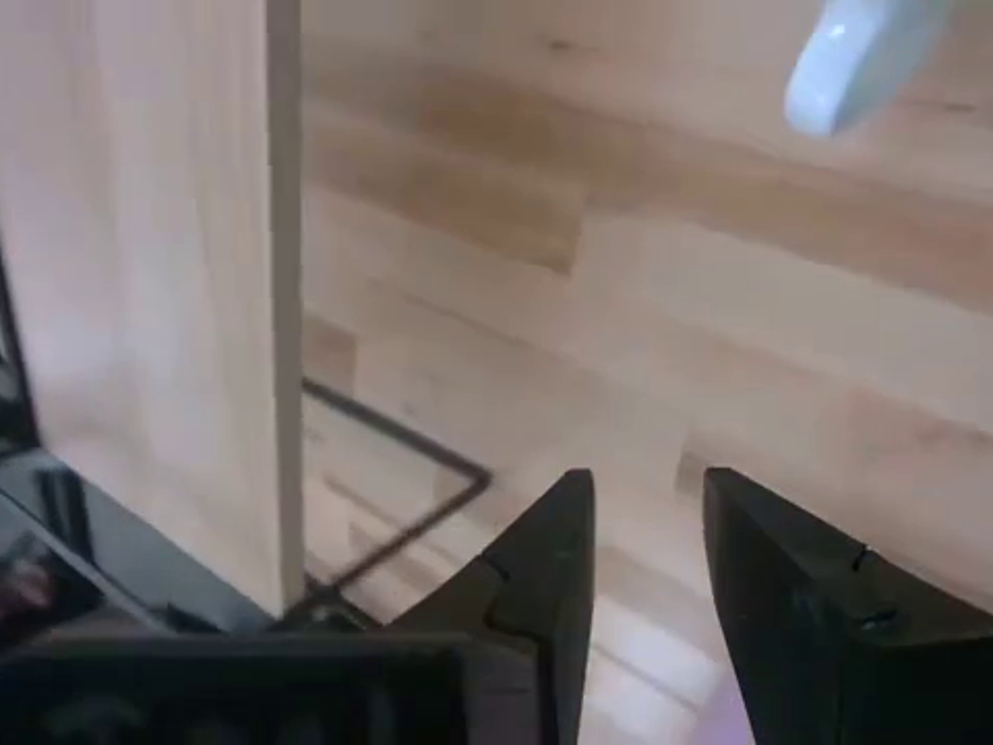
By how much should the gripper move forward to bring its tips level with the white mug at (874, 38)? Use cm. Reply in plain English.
Projected onto the approach axis, the distance from the fingertips to the white mug at (874, 38) comes to 7.8 centimeters.
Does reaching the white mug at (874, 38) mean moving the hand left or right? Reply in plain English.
The side of the gripper that the white mug at (874, 38) is on is the right.
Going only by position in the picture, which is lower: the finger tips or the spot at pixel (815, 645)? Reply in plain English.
The spot at pixel (815, 645) is lower in the picture.
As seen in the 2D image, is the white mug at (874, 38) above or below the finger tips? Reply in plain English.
The white mug at (874, 38) appears above the finger tips in the 2D image.
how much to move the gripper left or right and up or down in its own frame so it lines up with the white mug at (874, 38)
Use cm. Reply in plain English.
Aligning the claw with the white mug at (874, 38) in the tool frame takes 5.7 centimeters right and 7.5 centimeters up.
